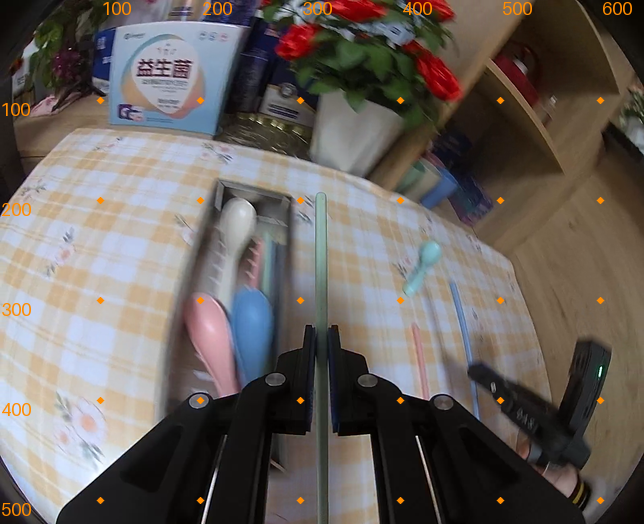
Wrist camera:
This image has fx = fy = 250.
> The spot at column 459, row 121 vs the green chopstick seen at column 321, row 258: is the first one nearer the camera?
no
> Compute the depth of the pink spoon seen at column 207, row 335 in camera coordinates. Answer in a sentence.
The image puts the pink spoon seen at column 207, row 335 at a depth of 18.9cm.
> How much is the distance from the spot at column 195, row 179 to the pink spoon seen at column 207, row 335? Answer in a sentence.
The spot at column 195, row 179 and the pink spoon seen at column 207, row 335 sit about 22.5cm from each other.
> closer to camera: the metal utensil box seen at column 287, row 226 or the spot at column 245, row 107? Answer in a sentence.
When the metal utensil box seen at column 287, row 226 and the spot at column 245, row 107 are compared by distance to the camera, the closer is the metal utensil box seen at column 287, row 226.
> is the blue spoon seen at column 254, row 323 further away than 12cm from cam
yes
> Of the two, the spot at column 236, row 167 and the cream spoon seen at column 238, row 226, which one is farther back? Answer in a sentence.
In this photo, of the spot at column 236, row 167 and the cream spoon seen at column 238, row 226, the more distant one is the spot at column 236, row 167.
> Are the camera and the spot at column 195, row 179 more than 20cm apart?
yes
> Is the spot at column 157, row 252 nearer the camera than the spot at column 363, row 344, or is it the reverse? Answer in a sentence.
When the spot at column 157, row 252 and the spot at column 363, row 344 are compared by distance to the camera, the closer is the spot at column 157, row 252.
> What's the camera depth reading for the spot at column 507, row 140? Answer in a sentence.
From the viewpoint of this photo, the spot at column 507, row 140 is 55.0cm away.
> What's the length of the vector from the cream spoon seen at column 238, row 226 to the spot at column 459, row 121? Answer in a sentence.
Between the cream spoon seen at column 238, row 226 and the spot at column 459, row 121, the distance is 79.0cm.
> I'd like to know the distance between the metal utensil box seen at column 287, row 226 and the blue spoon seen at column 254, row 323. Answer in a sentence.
The segment joining the metal utensil box seen at column 287, row 226 and the blue spoon seen at column 254, row 323 has a length of 10.9cm.
